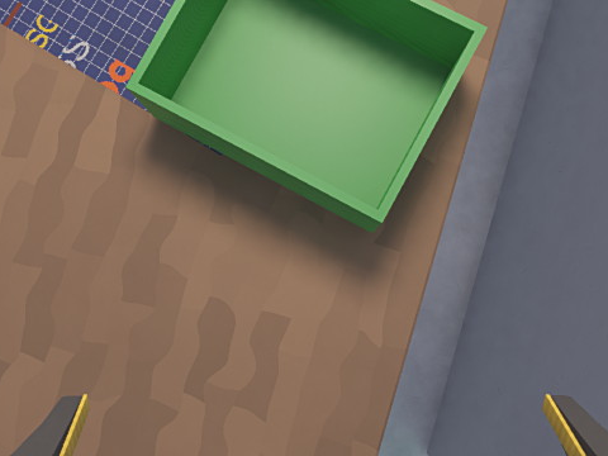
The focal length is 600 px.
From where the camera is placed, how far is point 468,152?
134.3 cm

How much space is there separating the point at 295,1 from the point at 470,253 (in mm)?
986

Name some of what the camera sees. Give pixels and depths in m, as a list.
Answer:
- bin [310, 89]: 0.424 m

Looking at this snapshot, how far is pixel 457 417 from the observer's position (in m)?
1.133

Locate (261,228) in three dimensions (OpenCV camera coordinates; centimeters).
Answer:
(-3.0, 0.0, 41.9)

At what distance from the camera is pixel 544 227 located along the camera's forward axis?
0.981 meters

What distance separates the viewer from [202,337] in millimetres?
412

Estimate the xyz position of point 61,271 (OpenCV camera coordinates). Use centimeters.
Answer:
(-17.2, 3.1, 41.9)

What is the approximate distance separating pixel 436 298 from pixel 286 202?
955 millimetres

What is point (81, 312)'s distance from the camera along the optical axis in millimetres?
416

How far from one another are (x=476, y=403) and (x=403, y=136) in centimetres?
76.1

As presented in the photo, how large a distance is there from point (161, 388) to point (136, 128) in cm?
18.4

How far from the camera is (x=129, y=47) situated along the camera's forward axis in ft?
1.425

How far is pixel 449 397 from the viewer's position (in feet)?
4.058

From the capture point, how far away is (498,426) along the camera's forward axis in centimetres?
91.4
